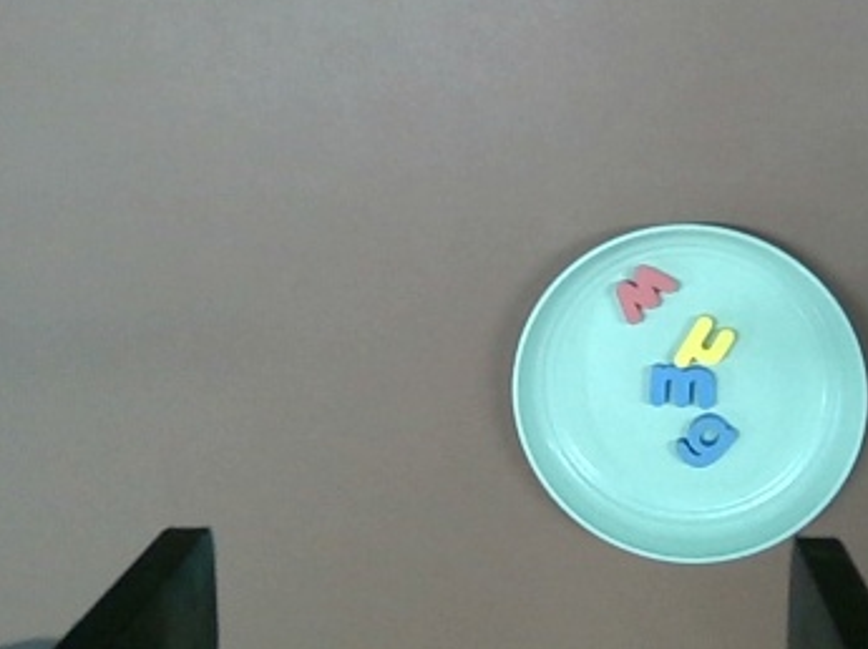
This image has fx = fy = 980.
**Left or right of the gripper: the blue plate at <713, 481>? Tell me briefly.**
Right, as far as I can tell.

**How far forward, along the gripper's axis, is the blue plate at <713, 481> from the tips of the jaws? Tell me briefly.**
Around 403 millimetres forward.

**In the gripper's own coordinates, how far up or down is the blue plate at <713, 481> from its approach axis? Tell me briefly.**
Shift 130 millimetres down.

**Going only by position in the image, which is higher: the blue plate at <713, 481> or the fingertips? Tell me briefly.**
The blue plate at <713, 481> is higher in the image.

